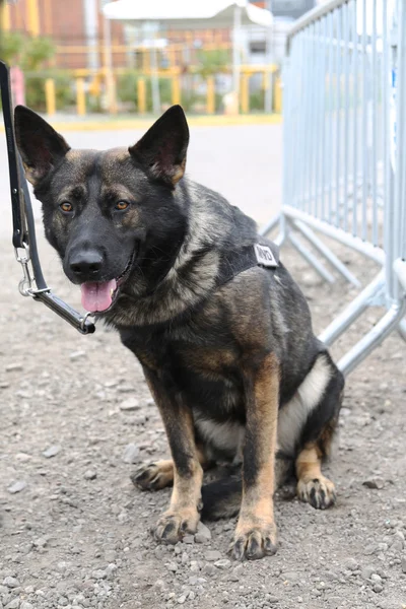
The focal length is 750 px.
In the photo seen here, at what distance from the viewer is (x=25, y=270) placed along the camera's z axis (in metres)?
2.61

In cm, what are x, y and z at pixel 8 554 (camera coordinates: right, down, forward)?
(-66, 84, 252)

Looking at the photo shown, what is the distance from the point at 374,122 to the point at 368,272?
8.34 ft

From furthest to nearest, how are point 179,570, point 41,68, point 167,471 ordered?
point 41,68, point 167,471, point 179,570

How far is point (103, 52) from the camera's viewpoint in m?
24.6

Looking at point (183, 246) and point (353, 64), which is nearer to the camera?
point (183, 246)

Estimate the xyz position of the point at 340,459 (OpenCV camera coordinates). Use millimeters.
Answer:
(579, 652, 3148)

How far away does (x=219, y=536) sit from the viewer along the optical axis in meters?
2.63

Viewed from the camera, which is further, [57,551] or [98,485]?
[98,485]

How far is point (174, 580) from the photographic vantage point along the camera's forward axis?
235 centimetres

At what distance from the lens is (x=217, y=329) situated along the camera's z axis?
8.13 feet

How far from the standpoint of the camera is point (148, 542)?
259 cm

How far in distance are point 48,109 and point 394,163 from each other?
17483 millimetres

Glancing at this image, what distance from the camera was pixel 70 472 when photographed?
3.13m

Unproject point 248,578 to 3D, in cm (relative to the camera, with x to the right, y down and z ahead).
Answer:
(14, 85, 233)

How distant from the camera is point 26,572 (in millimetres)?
2414

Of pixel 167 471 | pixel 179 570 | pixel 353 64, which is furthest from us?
pixel 353 64

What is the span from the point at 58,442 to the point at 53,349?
127 cm

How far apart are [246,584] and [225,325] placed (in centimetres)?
81

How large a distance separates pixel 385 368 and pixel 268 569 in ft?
6.58

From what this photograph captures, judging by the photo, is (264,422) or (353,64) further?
(353,64)

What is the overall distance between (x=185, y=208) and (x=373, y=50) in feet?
4.88

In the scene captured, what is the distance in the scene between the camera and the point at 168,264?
2541 mm
